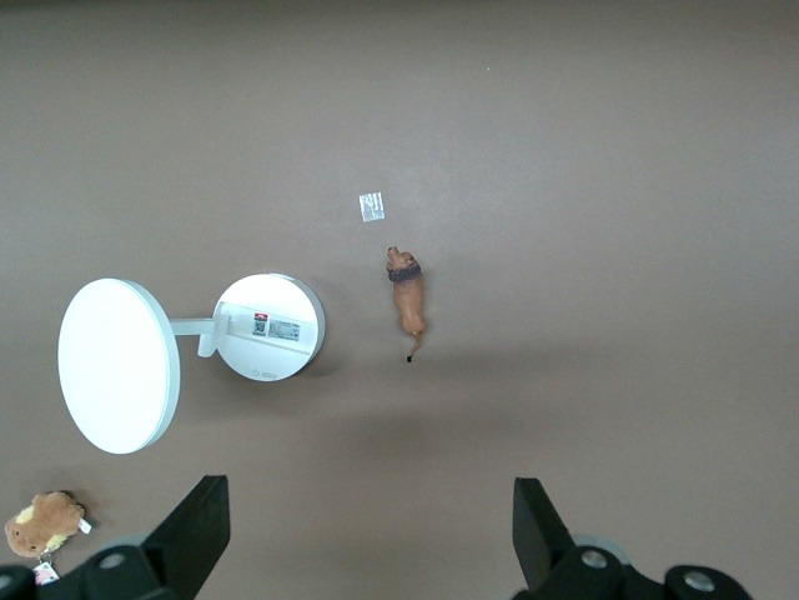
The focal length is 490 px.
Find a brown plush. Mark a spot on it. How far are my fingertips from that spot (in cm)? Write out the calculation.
Where the fingertips would meet: at (372, 488), depth ≈ 16.4 cm
Brown plush: at (44, 523), depth ≈ 56.5 cm
Forward = object depth - fingertip depth = 56.5 - 16.4 = 40.1 cm
Right of the fingertips ≈ -41.2 cm
Down from the fingertips ≈ 19.4 cm
Total distance = sqrt(forward^2 + right^2 + down^2) = sqrt(40.1^2 + (-41.2)^2 + 19.4^2) = 60.7 cm
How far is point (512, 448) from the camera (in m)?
0.56
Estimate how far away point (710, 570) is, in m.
0.10
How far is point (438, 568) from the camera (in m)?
0.58
